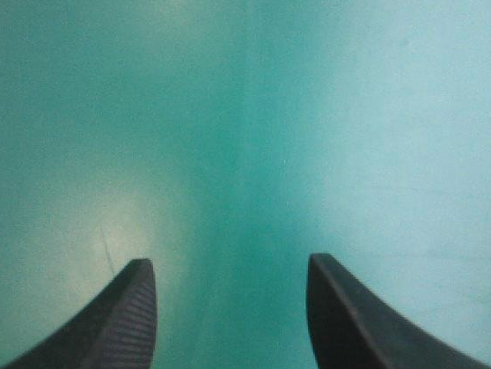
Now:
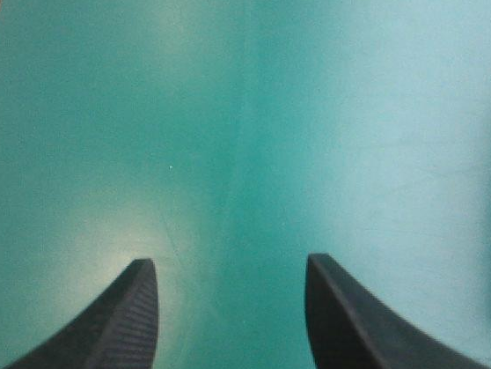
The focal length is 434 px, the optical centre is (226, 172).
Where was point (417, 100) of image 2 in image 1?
[453, 204]
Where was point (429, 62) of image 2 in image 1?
[472, 156]
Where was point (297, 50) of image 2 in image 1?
[306, 123]
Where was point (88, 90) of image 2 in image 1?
[41, 150]
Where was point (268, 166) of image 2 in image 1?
[261, 270]
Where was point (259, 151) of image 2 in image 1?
[250, 249]
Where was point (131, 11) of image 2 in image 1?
[100, 53]
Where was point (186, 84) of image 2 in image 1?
[165, 155]
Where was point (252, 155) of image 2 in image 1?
[242, 254]
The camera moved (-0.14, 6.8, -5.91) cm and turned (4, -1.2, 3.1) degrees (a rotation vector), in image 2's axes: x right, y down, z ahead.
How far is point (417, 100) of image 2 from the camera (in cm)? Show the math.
Same point in image 1: (453, 204)
Lens distortion: small
Corrected for the turn = (453, 204) rotated by (-4, 1.2, -3.1) degrees = (469, 222)
Shift in y = 222 - 100 = 122 px
Pixels from centre = 222 - 172 = 50 px
Depth = (focal length * move down - pixels from centre * move ahead) / shift = (434 * 6.8 - 50 * (-5.91)) / 122 = (2951.2 - (-295.5)) / 122 = 3246.7 / 122 = 26.6 cm
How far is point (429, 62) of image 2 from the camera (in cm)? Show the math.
Same point in image 1: (472, 156)
Lens distortion: small
Corrected for the turn = (472, 156) rotated by (-4, 1.2, -3.1) degrees = (483, 173)
Shift in y = 173 - 62 = 111 px
Pixels from centre = 173 - 172 = 1 px
Depth = (focal length * move down - pixels from centre * move ahead) / shift = (434 * 6.8 - 1 * (-5.91)) / 111 = (2951.2 - (-5.91)) / 111 = 2957.11 / 111 = 26.6 cm
